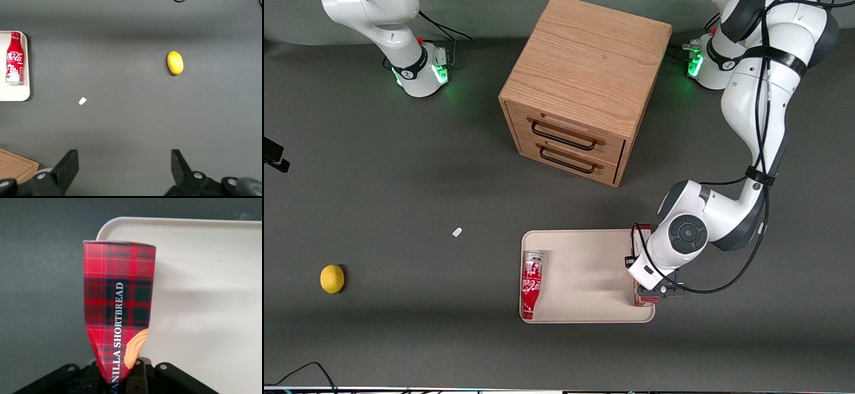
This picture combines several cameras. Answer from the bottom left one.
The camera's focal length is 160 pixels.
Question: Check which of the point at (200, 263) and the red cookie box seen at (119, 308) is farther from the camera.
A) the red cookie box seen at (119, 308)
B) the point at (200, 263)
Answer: B) the point at (200, 263)

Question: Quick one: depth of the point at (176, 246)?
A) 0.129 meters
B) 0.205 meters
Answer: B) 0.205 meters

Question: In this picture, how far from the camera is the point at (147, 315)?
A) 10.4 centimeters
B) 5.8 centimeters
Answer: A) 10.4 centimeters

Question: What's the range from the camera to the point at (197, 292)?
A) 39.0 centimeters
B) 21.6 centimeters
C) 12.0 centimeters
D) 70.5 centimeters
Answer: B) 21.6 centimeters

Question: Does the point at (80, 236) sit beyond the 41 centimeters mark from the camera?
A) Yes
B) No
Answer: B) No

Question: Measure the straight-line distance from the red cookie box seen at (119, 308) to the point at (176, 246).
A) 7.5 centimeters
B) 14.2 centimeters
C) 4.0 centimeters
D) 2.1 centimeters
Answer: B) 14.2 centimeters

